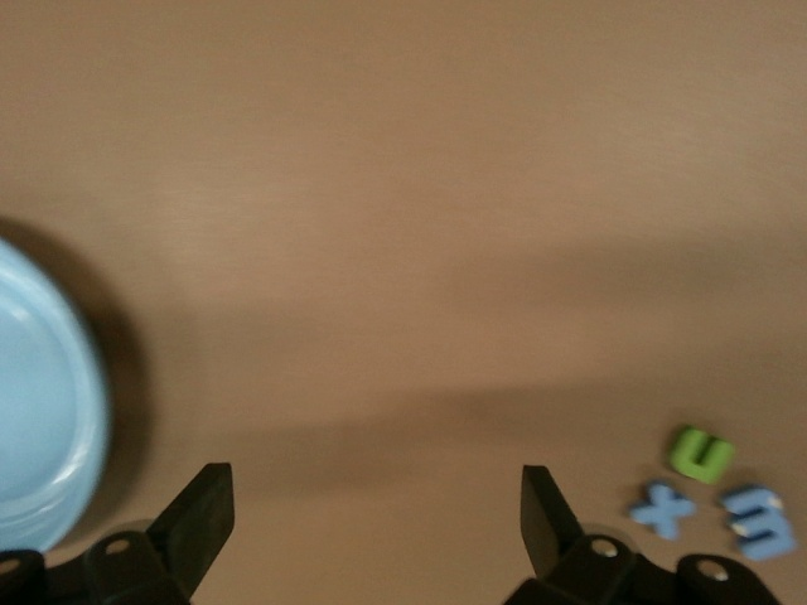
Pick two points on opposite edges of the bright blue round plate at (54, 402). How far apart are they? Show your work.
Physical size ≈ 13.4 cm
Opposite edges: (54, 285), (54, 543)
Size in pixels = 543 − 285 = 258 px
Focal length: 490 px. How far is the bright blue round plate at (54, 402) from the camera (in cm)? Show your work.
Depth = focal length × physical size ÷ size in pixels = 490 × 13.4 ÷ 258 = 25.4 cm
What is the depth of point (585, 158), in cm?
23.4
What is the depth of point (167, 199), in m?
0.25
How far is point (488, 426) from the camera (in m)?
0.26
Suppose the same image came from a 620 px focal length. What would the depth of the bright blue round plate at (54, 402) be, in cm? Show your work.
Depth = focal length × physical size ÷ size in pixels = 620 × 13.4 ÷ 258 = 32.2 cm
